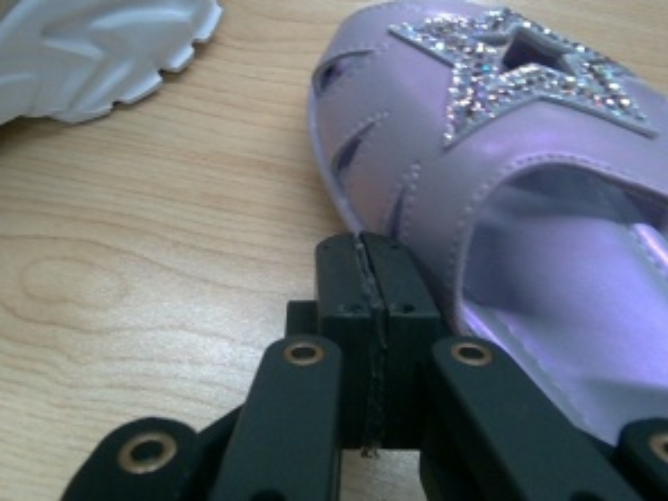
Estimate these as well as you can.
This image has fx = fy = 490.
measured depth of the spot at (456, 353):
6.9 centimeters
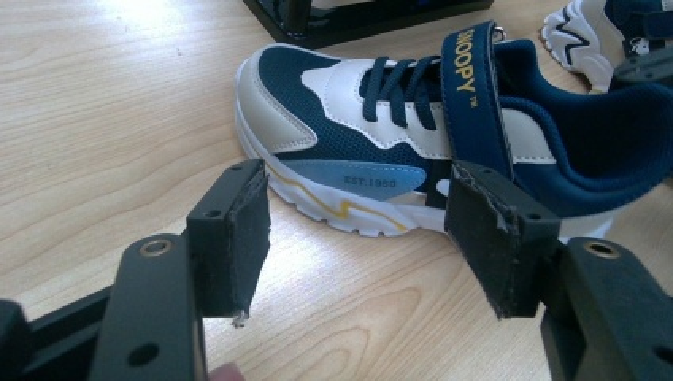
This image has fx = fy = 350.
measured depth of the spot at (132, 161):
18.1 centimeters
